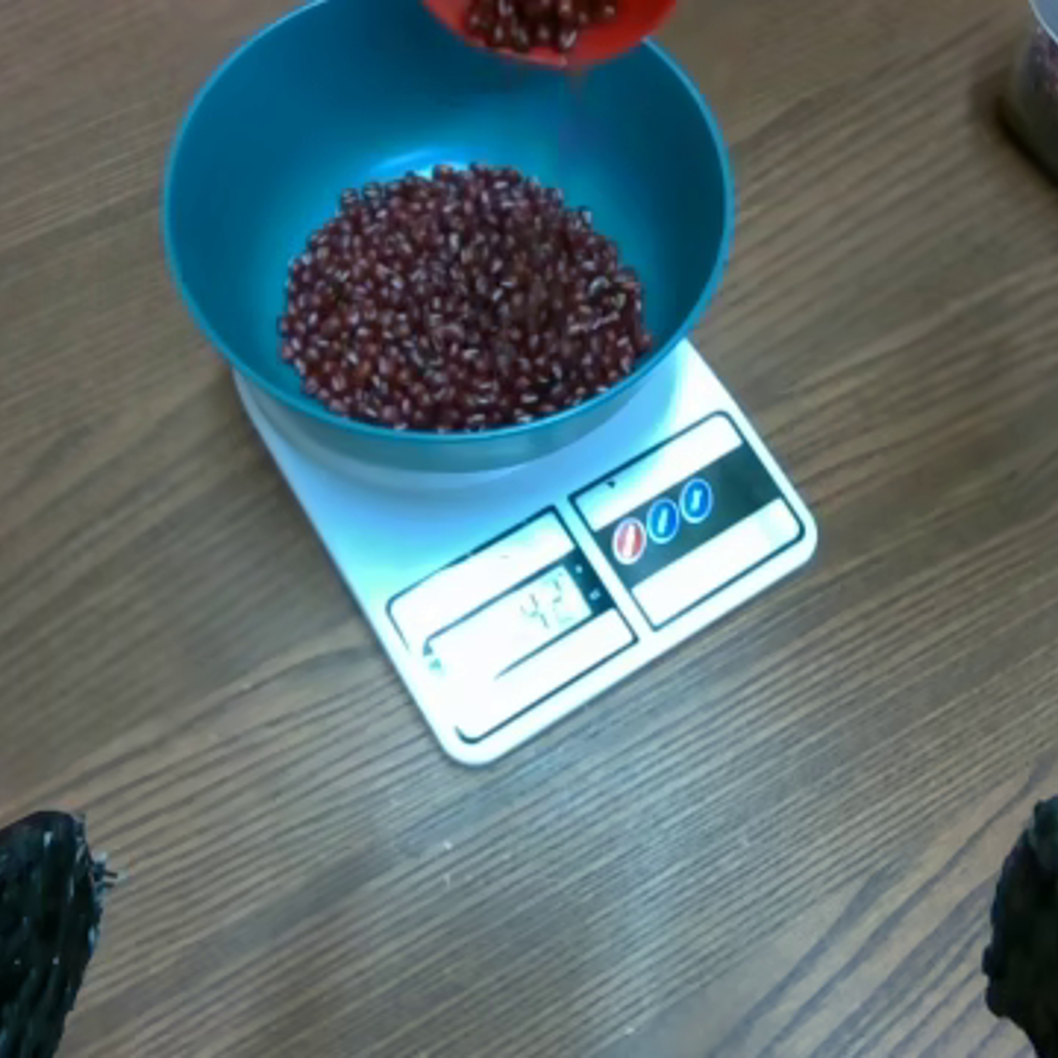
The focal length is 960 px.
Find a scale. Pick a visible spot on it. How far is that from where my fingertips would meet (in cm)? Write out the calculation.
Where the fingertips would meet: at (554, 869), depth: about 9.5 cm
Scale: at (536, 571), depth: about 32.7 cm
Ahead = object depth - fingertip depth = 32.7 - 9.5 = 23.2 cm
Right of the fingertips: about -0.8 cm
Down from the fingertips: about -2.0 cm
Total distance = sqrt(ahead^2 + right^2 + down^2) = sqrt(23.2^2 + (-0.8)^2 + (-2.0)^2) = 23.3 cm
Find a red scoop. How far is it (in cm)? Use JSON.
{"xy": [606, 42], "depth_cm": 23.2}
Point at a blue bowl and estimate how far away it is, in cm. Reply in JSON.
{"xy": [354, 101], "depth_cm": 33.2}
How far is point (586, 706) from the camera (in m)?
0.331
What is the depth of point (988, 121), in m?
0.435
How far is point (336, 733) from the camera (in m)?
0.325
